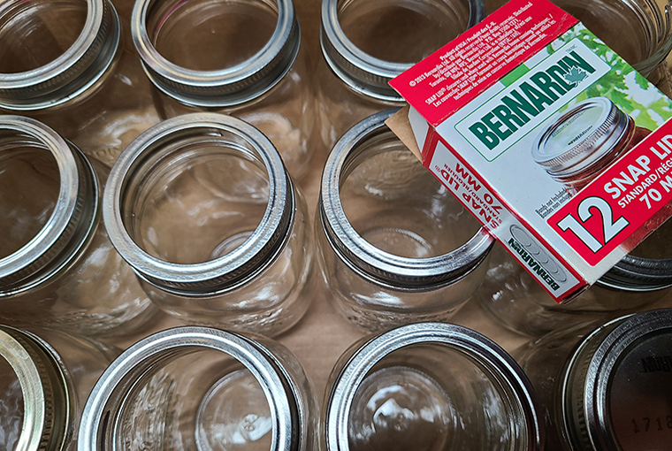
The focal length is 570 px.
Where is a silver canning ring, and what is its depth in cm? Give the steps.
Location: (225, 263)
Edges: (111, 170), (285, 242)
Size in pixels = √((285 − 111)² + (242 − 170)²) = 188 px
Physical size ≈ 7.3 cm
Depth = focal length × physical size / size in pixels = 570 × 7.3 / 188 = 22.1 cm
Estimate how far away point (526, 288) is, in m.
0.29
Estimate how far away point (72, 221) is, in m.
0.24
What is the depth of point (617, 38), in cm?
30.5
